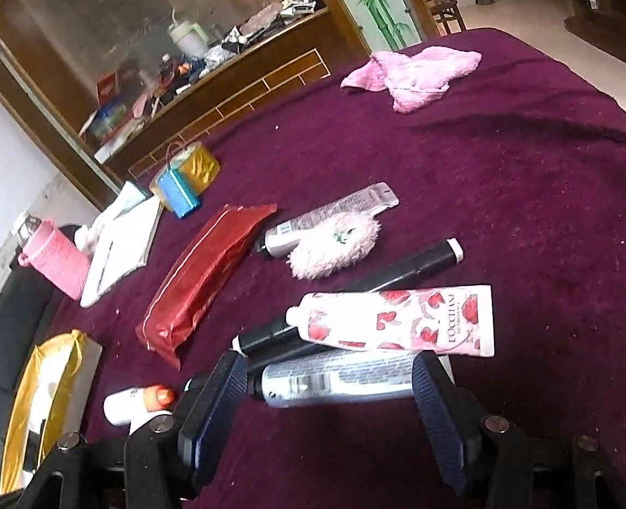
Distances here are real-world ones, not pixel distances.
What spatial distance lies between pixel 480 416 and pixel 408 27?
1.300m

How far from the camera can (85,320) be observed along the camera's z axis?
421mm

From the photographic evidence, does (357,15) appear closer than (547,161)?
No

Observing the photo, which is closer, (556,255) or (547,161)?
(556,255)

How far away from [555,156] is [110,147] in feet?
5.109

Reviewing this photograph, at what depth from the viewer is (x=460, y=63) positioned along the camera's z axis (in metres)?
0.310

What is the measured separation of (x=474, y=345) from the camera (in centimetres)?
14.0

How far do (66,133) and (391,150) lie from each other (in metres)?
1.792

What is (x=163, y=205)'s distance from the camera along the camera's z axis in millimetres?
498

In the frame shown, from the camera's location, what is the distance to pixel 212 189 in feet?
1.470

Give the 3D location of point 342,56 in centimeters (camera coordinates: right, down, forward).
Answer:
(9.2, -65.5, 97.4)

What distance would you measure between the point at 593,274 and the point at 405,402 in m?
0.117

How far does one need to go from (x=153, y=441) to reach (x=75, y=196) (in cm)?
208.0

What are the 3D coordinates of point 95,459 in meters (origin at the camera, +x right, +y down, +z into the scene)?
(-0.057, 0.051, 0.060)

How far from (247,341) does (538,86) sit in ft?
1.097

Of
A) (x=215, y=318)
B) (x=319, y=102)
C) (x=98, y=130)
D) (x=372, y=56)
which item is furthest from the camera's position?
(x=98, y=130)

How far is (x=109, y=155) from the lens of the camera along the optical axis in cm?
127.2

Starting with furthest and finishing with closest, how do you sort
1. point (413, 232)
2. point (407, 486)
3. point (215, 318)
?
point (215, 318) > point (413, 232) > point (407, 486)

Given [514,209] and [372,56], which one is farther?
[372,56]

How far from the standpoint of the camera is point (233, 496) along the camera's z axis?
5.88 inches

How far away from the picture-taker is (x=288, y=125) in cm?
46.5

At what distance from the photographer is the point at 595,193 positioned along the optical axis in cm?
15.1

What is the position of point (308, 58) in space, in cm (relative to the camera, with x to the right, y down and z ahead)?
(-2.0, -64.5, 97.8)
